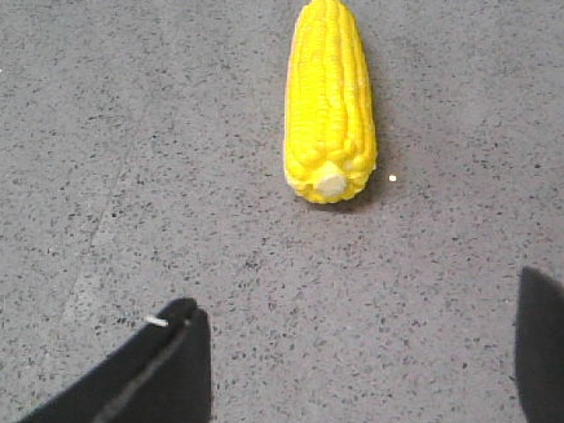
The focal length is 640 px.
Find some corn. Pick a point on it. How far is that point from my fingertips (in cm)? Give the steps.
Where the fingertips would meet: pixel (370, 340), depth ≈ 11.7 cm
Corn: pixel (327, 130), depth ≈ 31.6 cm
Ahead = object depth − fingertip depth = 31.6 − 11.7 = 19.9 cm
Right of the fingertips ≈ -1.6 cm
Down from the fingertips ≈ -5.0 cm
Straight-line distance = √(ahead² + right² + down²) = √(19.9² + (-1.6)² + (-5.0)²) = 20.6 cm
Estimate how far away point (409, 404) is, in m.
0.269
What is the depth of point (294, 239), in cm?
32.9
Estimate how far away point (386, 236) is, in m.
0.330
